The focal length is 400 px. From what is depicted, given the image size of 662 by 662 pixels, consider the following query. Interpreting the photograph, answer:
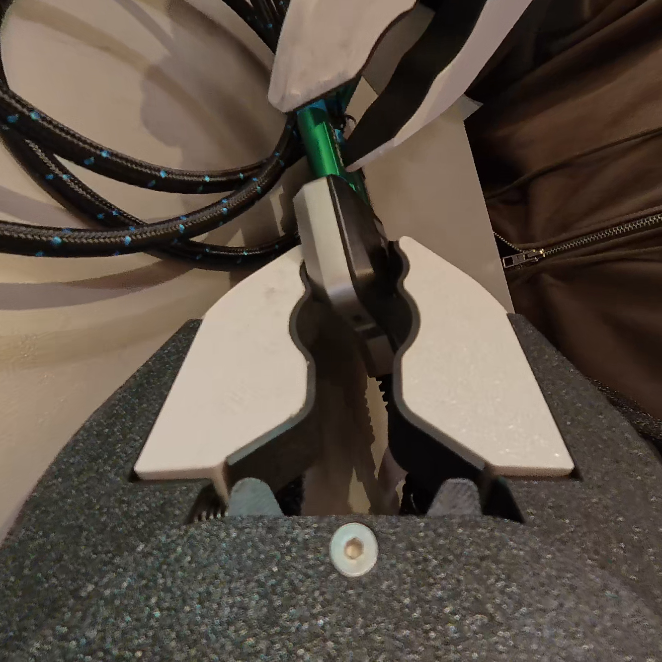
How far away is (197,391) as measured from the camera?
0.260 ft

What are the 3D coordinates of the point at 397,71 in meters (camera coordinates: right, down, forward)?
(0.024, -0.093, 0.130)

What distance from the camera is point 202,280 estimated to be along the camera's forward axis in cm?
13.8

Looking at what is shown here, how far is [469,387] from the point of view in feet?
0.25

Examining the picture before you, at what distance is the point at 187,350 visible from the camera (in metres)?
0.09

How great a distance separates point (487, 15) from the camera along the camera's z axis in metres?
0.12

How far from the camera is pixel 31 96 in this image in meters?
0.11

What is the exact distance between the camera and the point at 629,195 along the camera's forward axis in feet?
0.88

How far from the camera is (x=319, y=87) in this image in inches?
3.80

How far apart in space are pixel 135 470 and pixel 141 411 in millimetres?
12

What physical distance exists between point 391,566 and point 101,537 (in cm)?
3.9

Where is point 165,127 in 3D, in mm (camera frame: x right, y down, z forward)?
(-59, -73, 138)

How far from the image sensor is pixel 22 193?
0.11 metres

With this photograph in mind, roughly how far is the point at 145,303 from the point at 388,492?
0.403ft

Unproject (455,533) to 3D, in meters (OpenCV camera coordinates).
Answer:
(0.016, 0.025, 0.054)
